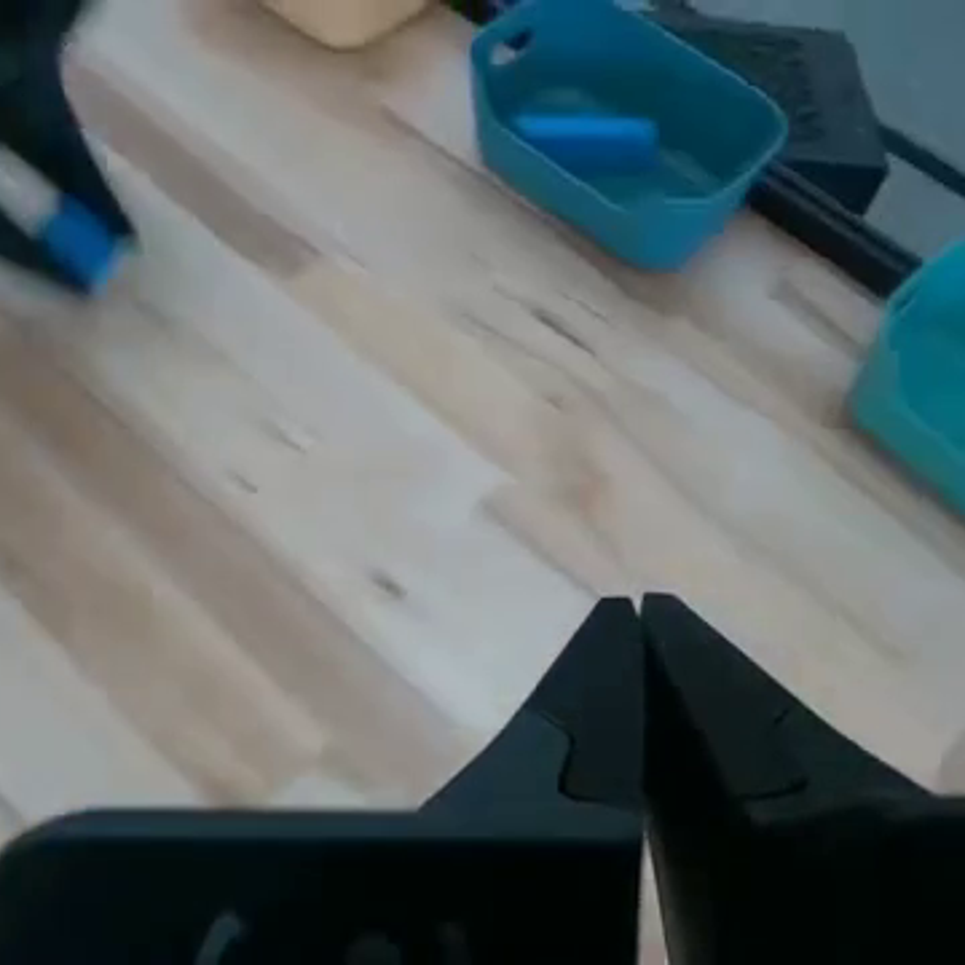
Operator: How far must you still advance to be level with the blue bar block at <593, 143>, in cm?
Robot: 41.0 centimetres
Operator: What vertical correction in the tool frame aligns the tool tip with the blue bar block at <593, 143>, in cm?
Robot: Up 6.6 centimetres
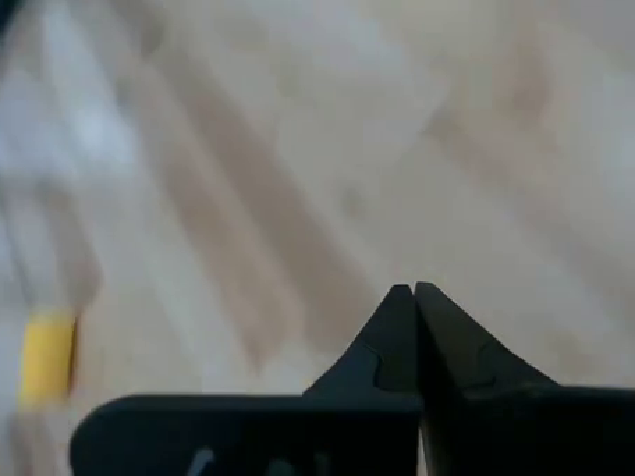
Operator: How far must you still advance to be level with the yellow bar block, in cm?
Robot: 17.9 centimetres
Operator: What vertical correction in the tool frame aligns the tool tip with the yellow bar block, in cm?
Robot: Down 14.7 centimetres
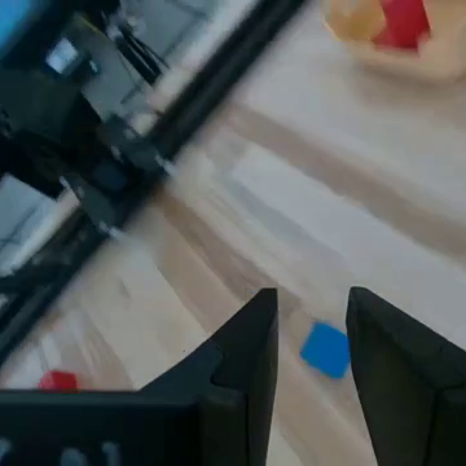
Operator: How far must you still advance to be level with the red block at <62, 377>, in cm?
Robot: 26.9 centimetres
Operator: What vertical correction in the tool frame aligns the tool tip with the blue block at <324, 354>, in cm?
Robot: Down 13.5 centimetres
